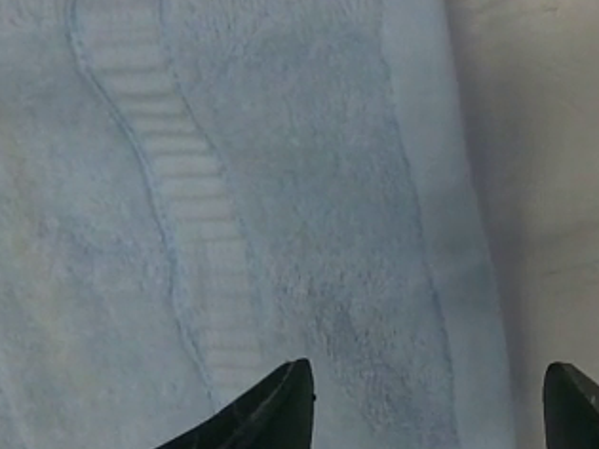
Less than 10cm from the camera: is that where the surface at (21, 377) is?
no
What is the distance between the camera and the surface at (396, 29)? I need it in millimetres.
176mm
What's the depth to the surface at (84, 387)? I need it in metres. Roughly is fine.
0.23m
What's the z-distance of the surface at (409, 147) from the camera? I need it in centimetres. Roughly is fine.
18cm
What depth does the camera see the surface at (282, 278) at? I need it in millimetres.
201mm
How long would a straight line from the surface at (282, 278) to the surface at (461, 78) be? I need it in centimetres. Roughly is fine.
7cm
